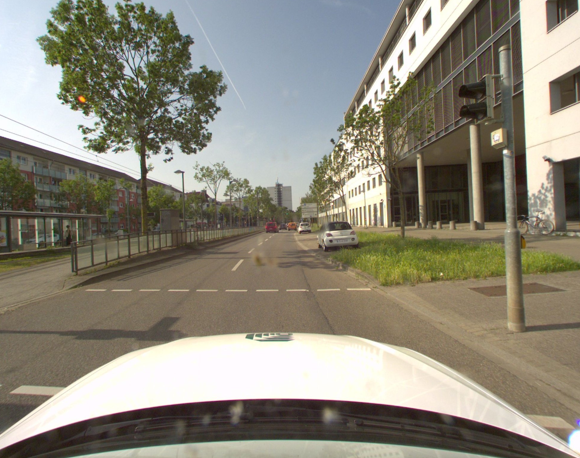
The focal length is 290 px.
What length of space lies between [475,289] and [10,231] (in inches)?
917

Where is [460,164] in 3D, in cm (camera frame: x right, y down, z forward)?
(1991, -756, 3603)

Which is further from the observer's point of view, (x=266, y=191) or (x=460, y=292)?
(x=266, y=191)

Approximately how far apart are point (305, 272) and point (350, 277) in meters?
1.51

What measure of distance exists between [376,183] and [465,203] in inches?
405

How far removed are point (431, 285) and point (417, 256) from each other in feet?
6.85

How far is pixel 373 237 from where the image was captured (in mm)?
17321

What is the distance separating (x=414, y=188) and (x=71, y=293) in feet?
119

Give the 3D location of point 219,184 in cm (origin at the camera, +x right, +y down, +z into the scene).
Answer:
(-674, -411, 2654)

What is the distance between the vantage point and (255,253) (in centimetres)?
1488

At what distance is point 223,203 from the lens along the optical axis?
77.3 m

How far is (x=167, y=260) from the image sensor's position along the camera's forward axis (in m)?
12.4

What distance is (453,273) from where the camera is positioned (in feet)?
22.9

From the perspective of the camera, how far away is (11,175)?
1055 inches

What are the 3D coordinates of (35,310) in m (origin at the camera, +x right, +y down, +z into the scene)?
(-4.90, 1.56, 5.18)

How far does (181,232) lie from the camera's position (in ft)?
53.2

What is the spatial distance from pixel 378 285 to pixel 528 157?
13.1 metres

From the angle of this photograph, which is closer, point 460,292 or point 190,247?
point 460,292

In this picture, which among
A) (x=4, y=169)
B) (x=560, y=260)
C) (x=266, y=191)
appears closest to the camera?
(x=560, y=260)

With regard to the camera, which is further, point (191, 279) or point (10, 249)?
point (10, 249)

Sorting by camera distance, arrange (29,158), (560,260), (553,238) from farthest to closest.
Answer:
(29,158) > (553,238) > (560,260)

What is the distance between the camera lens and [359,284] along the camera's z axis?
712 centimetres

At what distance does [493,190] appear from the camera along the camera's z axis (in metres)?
36.0
